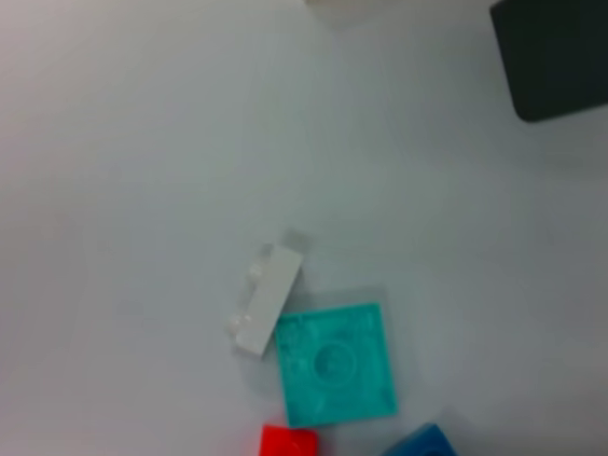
[request] If you measured straight from the spot at column 129, row 340 to the spot at column 309, row 328 with a ruler, what would you get? No need to be exact.
[reply] 0.05m.
[request] Looking at this photo, what's the depth of the spot at column 487, row 223? No need to be exact.
[reply] 0.21m.
[request] So is the spot at column 82, row 326 further from the camera than 0.1m, would you say?
[reply] Yes.
[request] So how far away from us is the spot at column 309, row 328 in this picture? No need to be exact.
[reply] 0.19m.
[request] Estimate depth: the spot at column 512, row 204. No need to be exact.
[reply] 0.21m.
[request] Give me the depth of the spot at column 47, row 253. No need to be exact.
[reply] 0.20m.
[request] the depth at the spot at column 442, row 361? No need to be exact.
[reply] 0.20m.
[request] What's the as-the-crow-flies distance from the spot at column 512, row 204 to the spot at column 47, row 253? No need to be exact.
[reply] 0.15m.
